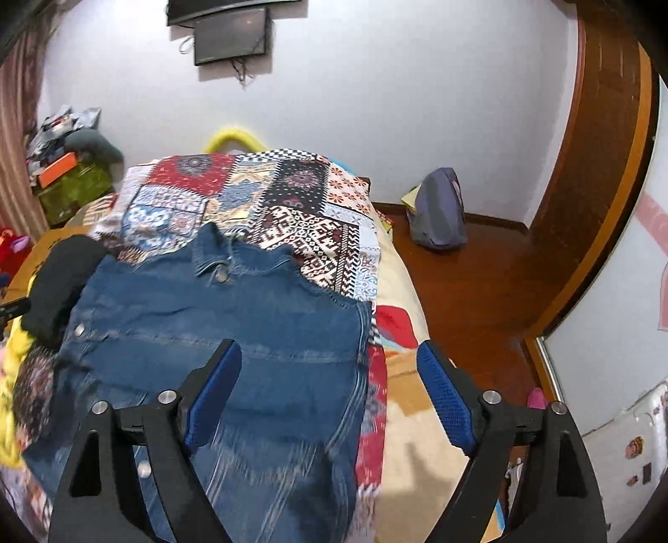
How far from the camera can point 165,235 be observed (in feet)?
1.80

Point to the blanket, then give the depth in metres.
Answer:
(410,418), 0.279 metres

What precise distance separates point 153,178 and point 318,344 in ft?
2.16

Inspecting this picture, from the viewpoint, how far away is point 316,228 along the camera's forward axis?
21.60 inches

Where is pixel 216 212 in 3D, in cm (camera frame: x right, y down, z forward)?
(-30.0, -15.1, 60.4)

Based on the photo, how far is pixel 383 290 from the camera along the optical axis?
50.8cm

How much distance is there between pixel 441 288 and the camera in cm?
118.2

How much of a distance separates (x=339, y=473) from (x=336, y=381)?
116mm

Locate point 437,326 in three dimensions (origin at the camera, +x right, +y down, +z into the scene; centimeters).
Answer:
(44.1, 23.2, 102.2)

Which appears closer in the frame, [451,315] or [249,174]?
[249,174]

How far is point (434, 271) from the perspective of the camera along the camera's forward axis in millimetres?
1268

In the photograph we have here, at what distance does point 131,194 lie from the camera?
52.8 centimetres

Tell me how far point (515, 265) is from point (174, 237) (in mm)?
1787

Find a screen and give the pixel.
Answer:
(229, 36)

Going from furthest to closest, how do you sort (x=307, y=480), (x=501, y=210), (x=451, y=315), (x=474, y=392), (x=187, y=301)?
(x=501, y=210)
(x=451, y=315)
(x=187, y=301)
(x=307, y=480)
(x=474, y=392)

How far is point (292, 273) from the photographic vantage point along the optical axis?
0.42m

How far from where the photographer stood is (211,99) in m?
1.09

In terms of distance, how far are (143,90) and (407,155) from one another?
167.4cm

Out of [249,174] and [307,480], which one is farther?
[249,174]
